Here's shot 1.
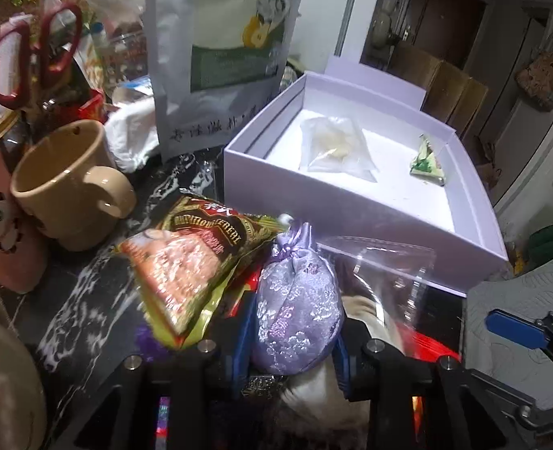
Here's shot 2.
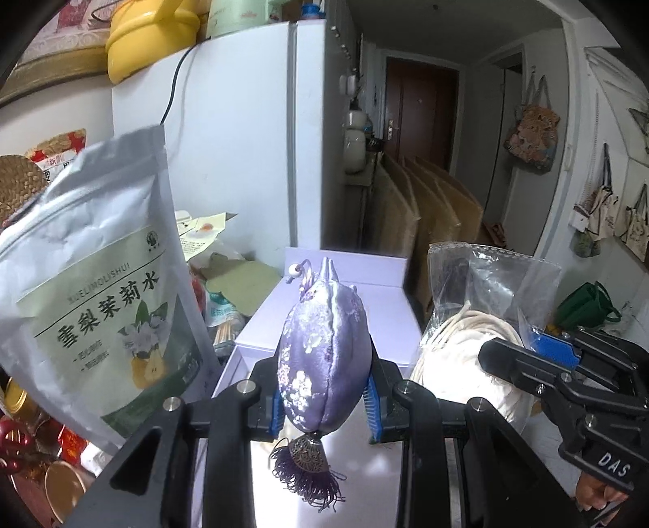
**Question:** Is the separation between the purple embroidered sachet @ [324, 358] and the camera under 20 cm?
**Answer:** yes

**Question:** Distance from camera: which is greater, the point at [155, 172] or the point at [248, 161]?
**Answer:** the point at [248, 161]

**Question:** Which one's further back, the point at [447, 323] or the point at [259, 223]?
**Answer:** the point at [259, 223]

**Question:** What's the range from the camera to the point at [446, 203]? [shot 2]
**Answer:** 47.7 cm

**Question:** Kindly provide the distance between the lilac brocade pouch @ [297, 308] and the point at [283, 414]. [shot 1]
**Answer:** 7.7 cm

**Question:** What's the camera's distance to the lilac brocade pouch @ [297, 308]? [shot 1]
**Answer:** 8.8 cm

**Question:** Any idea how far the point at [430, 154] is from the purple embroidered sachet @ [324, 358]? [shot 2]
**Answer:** 335.6 cm

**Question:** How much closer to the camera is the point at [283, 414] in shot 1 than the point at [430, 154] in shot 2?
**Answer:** 260.1 cm

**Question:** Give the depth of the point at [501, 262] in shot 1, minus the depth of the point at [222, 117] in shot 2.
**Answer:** -20.4 cm

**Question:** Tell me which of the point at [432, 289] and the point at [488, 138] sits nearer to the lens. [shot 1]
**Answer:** the point at [432, 289]

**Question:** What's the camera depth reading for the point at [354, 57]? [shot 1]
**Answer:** 41.6 cm

